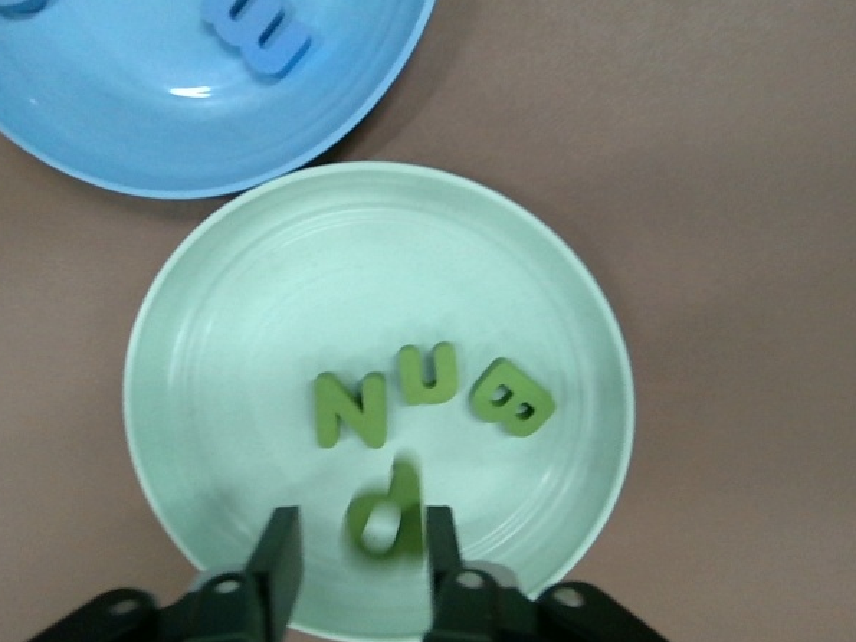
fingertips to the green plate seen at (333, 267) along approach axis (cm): 7.1
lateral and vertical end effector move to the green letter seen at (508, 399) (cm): 5.6 to the right, 2.4 up
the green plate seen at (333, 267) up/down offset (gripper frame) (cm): 7.8 up
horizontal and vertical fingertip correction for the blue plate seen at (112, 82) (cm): 10.0 to the left, 14.9 up
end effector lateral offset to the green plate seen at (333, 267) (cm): 1.5 to the left
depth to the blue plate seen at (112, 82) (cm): 21.5
